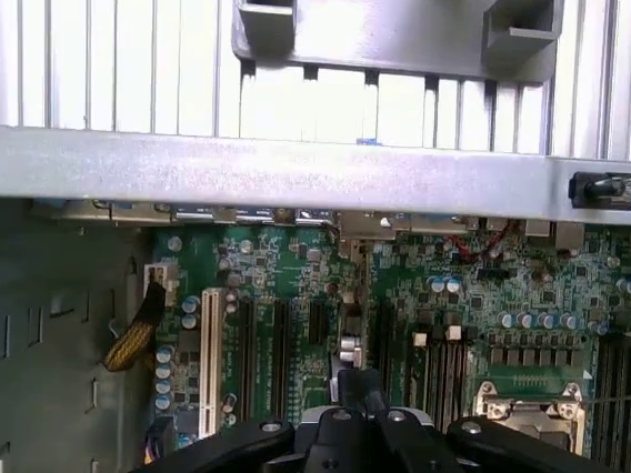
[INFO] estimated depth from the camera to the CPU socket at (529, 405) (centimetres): 26
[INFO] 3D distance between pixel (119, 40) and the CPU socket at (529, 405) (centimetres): 34
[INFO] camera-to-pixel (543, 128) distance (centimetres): 28
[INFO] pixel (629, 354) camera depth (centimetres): 27
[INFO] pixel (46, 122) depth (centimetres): 27
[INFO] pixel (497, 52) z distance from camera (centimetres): 26
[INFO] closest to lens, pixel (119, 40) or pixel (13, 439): pixel (13, 439)
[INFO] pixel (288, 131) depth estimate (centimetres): 28
